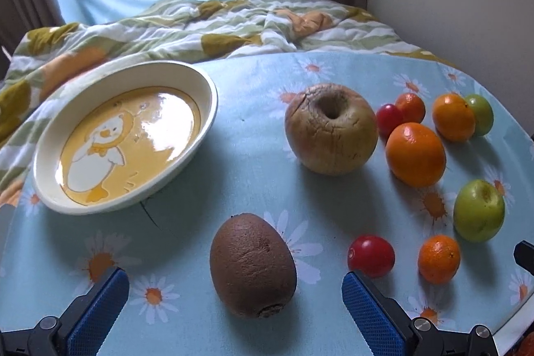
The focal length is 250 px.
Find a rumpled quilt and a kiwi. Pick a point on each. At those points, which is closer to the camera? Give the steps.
Rumpled quilt: at (164, 33), depth ≈ 70.1 cm
Kiwi: at (253, 264), depth ≈ 13.1 cm
Compare the depths: 13.1 < 70.1
Closer: kiwi
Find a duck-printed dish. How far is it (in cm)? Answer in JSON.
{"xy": [46, 176], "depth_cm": 19.5}
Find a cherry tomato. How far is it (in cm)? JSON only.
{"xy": [371, 255], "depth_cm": 13.8}
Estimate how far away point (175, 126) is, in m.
0.23
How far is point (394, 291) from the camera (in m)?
0.14
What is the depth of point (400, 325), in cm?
6.3
